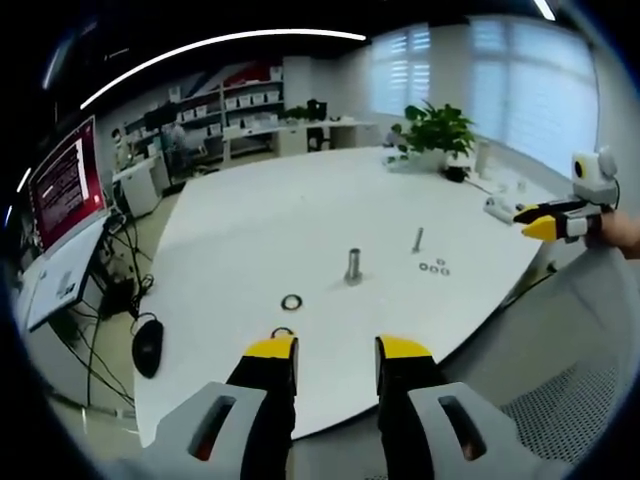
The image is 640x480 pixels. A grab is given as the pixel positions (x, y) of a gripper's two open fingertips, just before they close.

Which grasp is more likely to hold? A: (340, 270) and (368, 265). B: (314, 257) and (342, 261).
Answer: A

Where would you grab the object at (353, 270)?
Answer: [[344, 259], [364, 270]]

